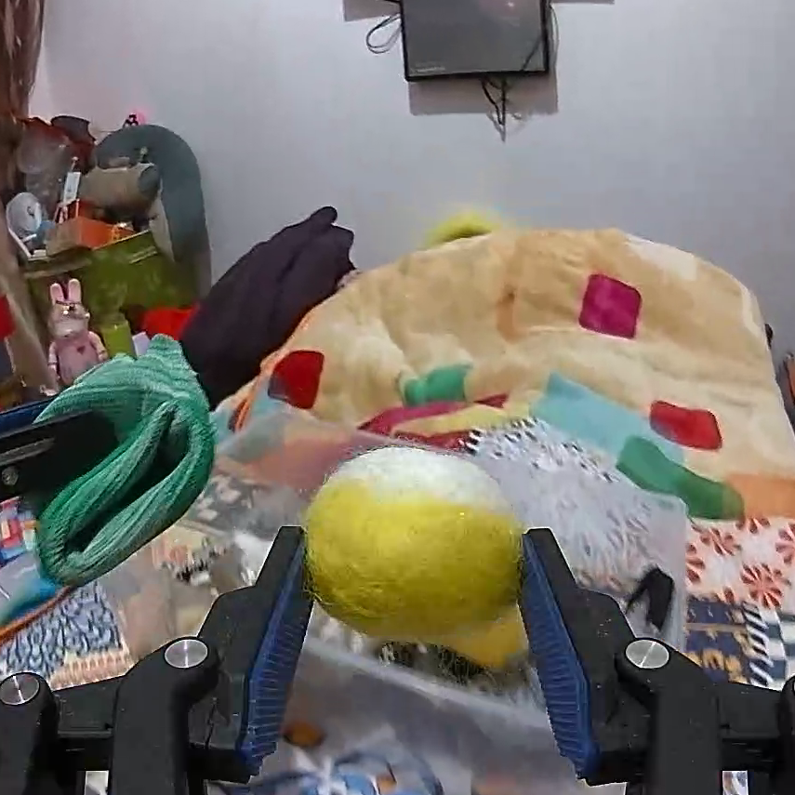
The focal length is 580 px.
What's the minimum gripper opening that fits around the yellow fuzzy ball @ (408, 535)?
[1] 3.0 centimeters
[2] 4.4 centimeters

2

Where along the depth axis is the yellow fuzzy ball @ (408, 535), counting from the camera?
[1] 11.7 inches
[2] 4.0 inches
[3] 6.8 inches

2

